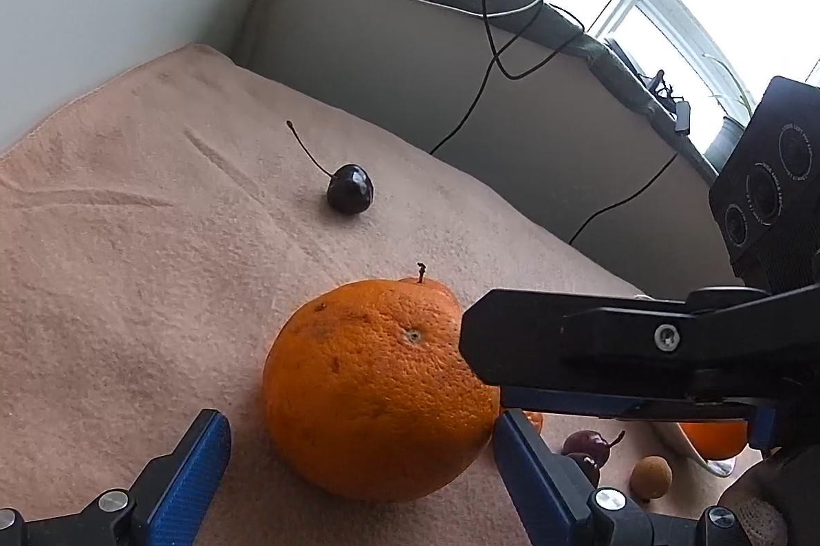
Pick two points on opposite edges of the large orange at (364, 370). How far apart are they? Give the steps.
True size ≈ 6.5 cm
Edges: (329, 292), (421, 496)
Apparent size = √((421 - 329)² + (496 - 292)²) = 224 px
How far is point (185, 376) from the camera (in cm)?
12.7
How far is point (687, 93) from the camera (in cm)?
97.6
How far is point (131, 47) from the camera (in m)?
0.201
